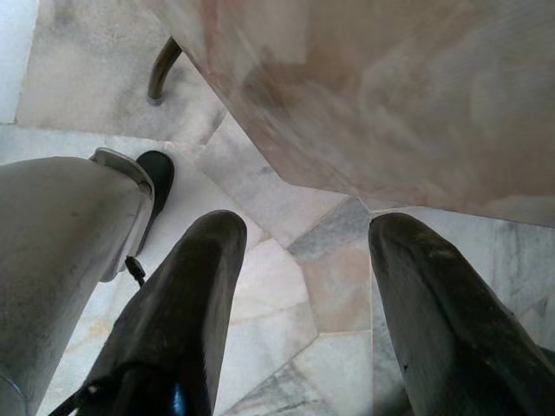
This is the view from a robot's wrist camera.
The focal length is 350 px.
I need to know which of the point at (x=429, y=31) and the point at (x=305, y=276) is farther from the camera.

the point at (x=305, y=276)

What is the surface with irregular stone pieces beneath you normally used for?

It is a floor, used for walking and standing furniture on.

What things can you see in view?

I can see two dark gripper fingers, a stone-patterned slab, a curved metal leg, a pale grey rounded object with a black foot-like end, and a stone floor.

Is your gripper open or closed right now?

It is open.

